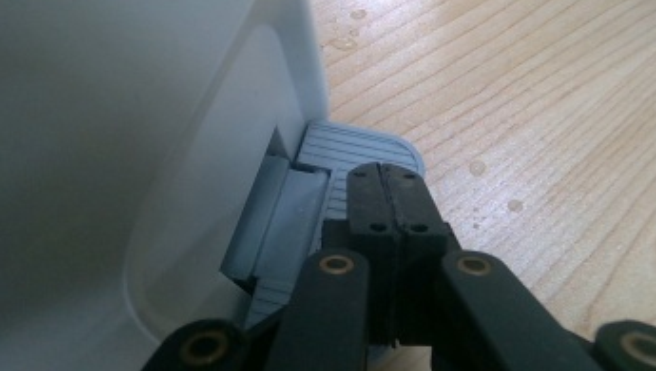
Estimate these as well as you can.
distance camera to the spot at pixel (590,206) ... 11.8 cm.
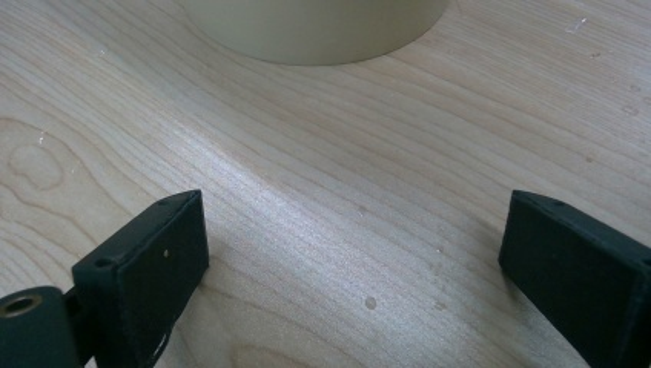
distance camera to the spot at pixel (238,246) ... 10.1 cm.
